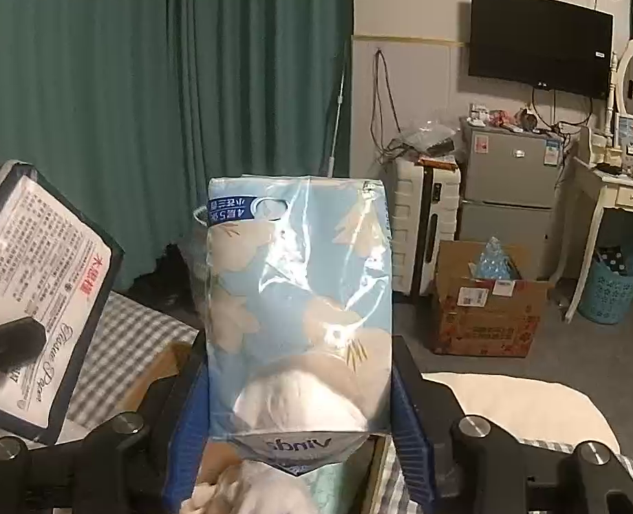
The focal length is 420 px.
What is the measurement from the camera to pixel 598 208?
147.3 centimetres

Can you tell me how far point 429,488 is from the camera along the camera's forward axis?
7.1 centimetres

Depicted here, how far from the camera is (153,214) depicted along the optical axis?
1.976m

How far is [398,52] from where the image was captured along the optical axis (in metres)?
1.799

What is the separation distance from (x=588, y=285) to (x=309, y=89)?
1.654 metres

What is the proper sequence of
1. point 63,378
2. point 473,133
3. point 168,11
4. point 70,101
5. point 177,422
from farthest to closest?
1. point 168,11
2. point 473,133
3. point 70,101
4. point 63,378
5. point 177,422

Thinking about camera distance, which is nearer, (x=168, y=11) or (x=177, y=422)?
(x=177, y=422)

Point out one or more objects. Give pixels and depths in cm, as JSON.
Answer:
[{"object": "light-blue tissue pack", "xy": [302, 309], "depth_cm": 10.3}, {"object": "navy tissue pack", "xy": [20, 295], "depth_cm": 15.3}, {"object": "small grey fridge", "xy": [508, 185], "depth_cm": 158.7}, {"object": "wall television", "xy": [539, 40], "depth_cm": 155.2}]

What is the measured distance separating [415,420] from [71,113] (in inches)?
64.72

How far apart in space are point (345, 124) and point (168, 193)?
96.6 cm

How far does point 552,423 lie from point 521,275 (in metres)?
1.297

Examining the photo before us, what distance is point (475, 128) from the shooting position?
1532 mm

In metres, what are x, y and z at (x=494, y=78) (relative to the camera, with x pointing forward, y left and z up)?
(1.701, -0.823, 0.804)

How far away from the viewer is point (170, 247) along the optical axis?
2.152 metres

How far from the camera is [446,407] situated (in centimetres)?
8.9

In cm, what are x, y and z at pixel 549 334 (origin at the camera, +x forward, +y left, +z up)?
(164.0, -101.7, -34.6)

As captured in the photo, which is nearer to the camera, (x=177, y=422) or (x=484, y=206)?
(x=177, y=422)

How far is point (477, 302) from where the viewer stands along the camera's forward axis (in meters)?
1.434
